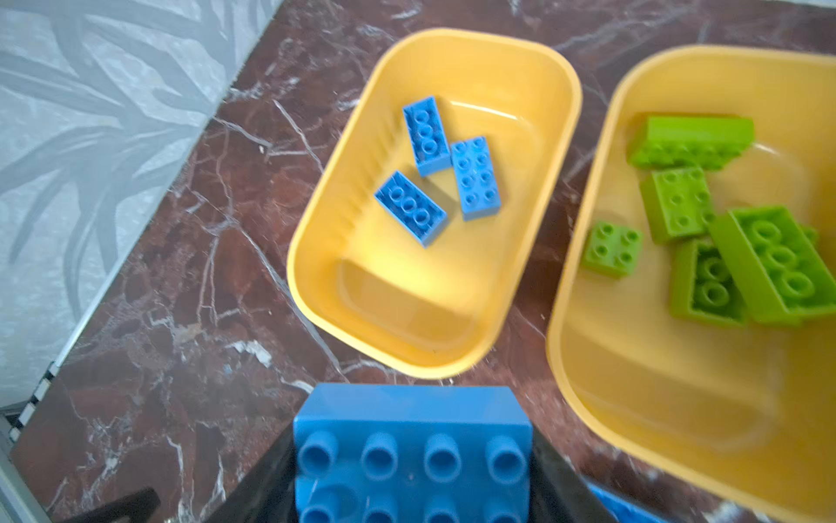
Looking at the image, the yellow rounded plastic tub at column 413, row 303 is positioned relative to the blue lego at column 471, row 153 in this vertical direction: down.
the blue rectangular plastic brick at column 407, row 454 is the destination; in depth from the camera, the blue lego at column 471, row 153 goes closer
Vertical direction of the blue lego at column 471, row 153 from the blue rectangular plastic brick at column 407, row 454 in the frame: up
toward the yellow rounded plastic tub at column 413, row 303, the camera-relative depth direction for the blue rectangular plastic brick at column 407, row 454: farther
